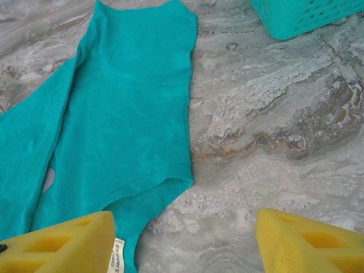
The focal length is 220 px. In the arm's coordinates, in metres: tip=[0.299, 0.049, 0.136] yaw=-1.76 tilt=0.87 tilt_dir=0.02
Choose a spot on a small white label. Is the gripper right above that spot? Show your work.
Small white label: at (116, 256)
Going straight down, the gripper lands at: (216, 226)
Gap right in the image ≈ -0.095 m
Gap up in the image ≈ -0.025 m
Image right, in the arm's axes = (cos(yaw), sin(yaw)) = (cos(-1.76), sin(-1.76)) = (-0.188, -0.982)
Image up, in the arm's axes = (-sin(yaw), cos(yaw)) = (0.982, -0.188)
Move = gap right × image right + gap up × image up = -0.095 × (-0.188, -0.982) + (-0.025) × (0.982, -0.188) = (-0.007, 0.098) m
Goal = tip + move = (0.299, 0.049) + (-0.007, 0.098) = (0.292, 0.147) m
Length of the move = √((-0.007)² + 0.098²) = 0.098 m
Lined up (within 0.02 m)? 0.098 ≥ 0.02, so no
